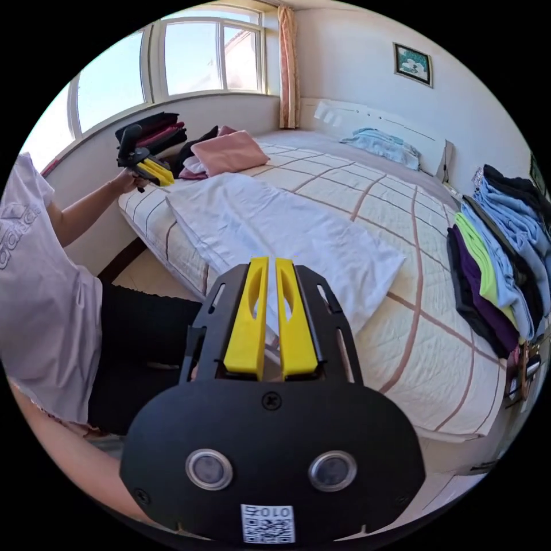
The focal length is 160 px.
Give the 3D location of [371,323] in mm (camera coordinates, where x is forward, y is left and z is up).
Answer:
(202, -137, -59)

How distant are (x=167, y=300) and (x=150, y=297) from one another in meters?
0.050

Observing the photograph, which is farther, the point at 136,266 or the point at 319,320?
the point at 136,266

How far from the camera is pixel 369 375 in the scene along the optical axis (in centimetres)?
18.0

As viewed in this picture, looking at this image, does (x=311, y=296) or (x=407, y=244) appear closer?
(x=311, y=296)

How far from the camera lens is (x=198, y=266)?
299mm

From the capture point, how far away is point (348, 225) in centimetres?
27.0

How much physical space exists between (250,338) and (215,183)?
50.0 centimetres

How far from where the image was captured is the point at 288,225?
0.301 metres

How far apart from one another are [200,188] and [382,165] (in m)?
1.101

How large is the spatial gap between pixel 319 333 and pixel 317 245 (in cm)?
21.7

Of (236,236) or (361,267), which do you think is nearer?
(361,267)

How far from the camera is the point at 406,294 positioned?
0.720 ft

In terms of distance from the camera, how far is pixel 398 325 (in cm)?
19.4

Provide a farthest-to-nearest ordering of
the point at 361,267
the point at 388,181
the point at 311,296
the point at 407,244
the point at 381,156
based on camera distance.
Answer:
the point at 381,156, the point at 388,181, the point at 407,244, the point at 361,267, the point at 311,296

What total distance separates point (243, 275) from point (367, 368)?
0.208m

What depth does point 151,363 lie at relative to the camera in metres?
0.261

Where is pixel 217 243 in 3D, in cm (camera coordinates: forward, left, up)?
(29.2, 11.0, 7.3)

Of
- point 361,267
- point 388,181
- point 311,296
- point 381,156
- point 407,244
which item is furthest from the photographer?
point 381,156

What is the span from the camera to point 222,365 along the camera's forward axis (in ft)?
0.201

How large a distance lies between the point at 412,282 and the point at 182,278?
49.7cm

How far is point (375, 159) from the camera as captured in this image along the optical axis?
833 millimetres

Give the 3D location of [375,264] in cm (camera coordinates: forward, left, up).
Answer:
(22.4, -15.7, 2.7)
